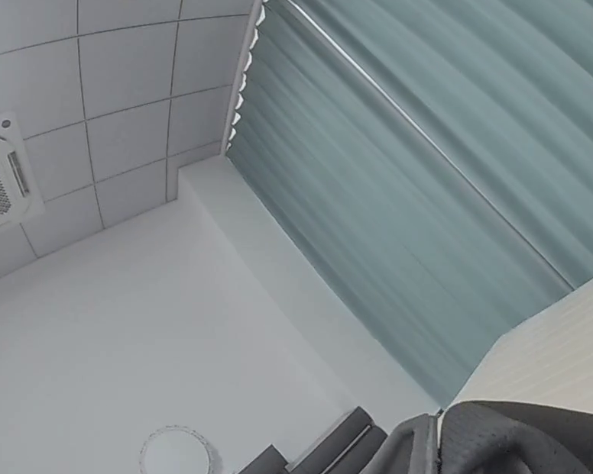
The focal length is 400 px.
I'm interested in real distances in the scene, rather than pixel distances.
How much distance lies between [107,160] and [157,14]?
44.46 inches

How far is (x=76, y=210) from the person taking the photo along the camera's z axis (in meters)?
3.04

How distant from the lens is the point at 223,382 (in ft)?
9.68

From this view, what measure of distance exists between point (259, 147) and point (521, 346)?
248.0 cm

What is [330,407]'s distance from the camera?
2957mm

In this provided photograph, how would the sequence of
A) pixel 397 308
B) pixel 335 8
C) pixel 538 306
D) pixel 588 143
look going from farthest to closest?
pixel 397 308
pixel 335 8
pixel 538 306
pixel 588 143

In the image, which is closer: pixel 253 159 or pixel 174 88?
pixel 174 88

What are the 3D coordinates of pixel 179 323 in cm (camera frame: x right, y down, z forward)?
(-91.2, 65.3, 313.8)

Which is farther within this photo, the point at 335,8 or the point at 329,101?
the point at 329,101

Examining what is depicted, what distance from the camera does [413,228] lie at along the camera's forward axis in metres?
2.23

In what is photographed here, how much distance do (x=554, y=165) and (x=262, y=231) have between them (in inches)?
92.75

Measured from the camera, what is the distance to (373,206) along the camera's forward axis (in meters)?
2.43

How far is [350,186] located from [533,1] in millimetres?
1551

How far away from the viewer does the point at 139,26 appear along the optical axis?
2158mm

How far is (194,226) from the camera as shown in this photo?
141.62 inches

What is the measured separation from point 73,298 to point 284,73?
2.30 m

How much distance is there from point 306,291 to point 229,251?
0.68m

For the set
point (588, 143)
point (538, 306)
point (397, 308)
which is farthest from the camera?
point (397, 308)

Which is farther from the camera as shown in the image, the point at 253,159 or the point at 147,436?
the point at 253,159

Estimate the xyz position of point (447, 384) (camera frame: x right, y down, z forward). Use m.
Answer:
(1.026, 1.080, 2.609)

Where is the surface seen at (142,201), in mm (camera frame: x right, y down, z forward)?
(-1333, -285, 3490)

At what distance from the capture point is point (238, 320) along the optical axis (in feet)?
10.58

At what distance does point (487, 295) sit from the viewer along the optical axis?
1.99 meters
